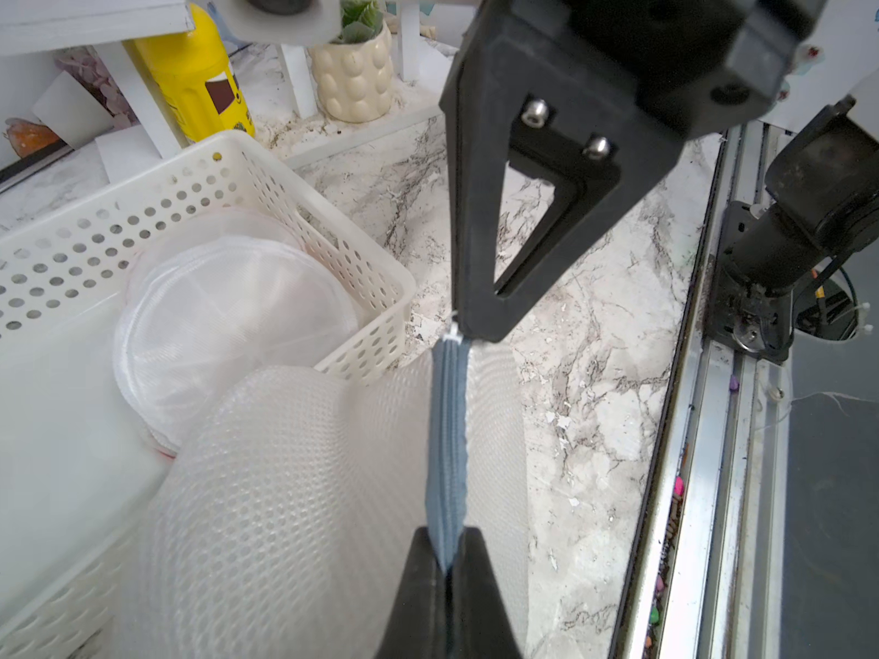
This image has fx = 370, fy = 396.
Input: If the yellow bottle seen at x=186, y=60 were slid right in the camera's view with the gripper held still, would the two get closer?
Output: Yes
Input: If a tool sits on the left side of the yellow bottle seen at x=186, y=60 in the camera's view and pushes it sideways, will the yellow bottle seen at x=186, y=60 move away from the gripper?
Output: No
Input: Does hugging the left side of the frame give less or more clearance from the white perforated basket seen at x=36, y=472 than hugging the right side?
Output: Less
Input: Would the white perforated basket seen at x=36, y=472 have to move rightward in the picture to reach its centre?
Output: Yes
